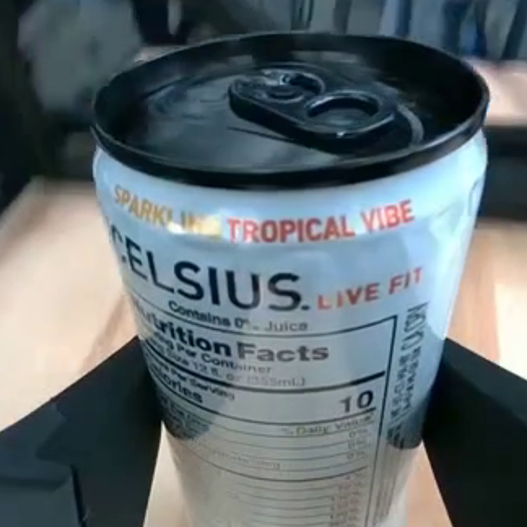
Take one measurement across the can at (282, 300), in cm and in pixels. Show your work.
Actual span ≈ 4.6 cm
Opposite edges: (130, 300), (454, 300)
Apparent span = 454 - 130 = 324 px
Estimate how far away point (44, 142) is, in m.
0.325
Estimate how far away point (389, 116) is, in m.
0.070
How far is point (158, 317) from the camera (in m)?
0.074
